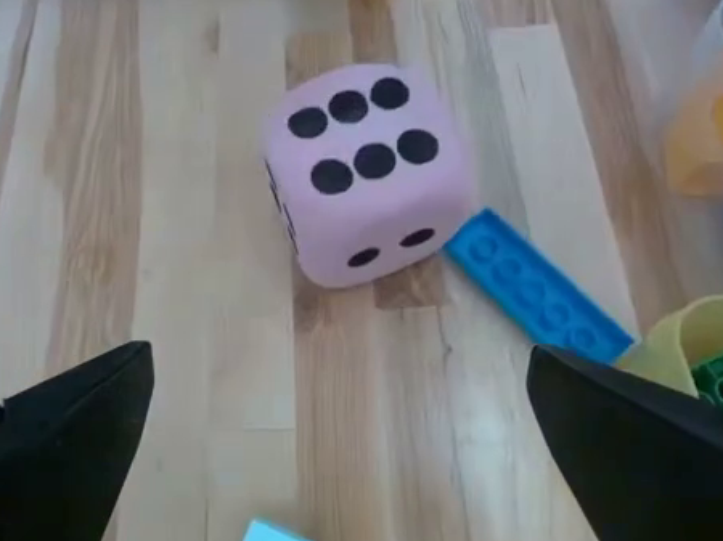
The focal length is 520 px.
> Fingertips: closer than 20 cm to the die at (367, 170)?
Yep.
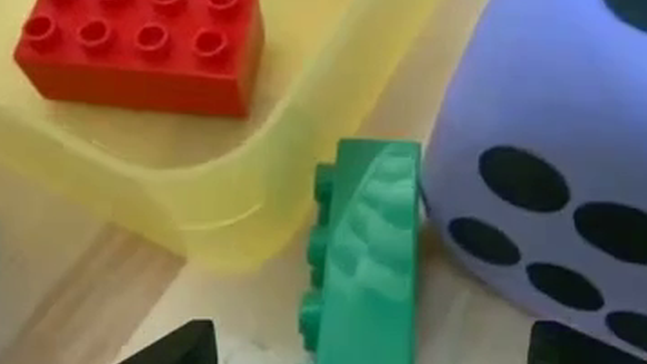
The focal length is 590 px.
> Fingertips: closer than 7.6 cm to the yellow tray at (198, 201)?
Yep.
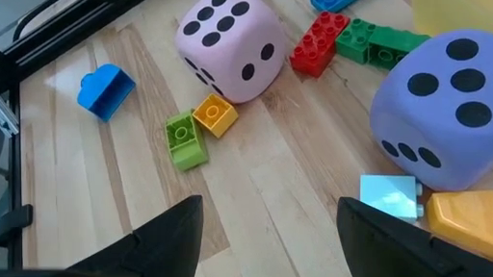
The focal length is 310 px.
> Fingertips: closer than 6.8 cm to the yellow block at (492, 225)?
Nope.
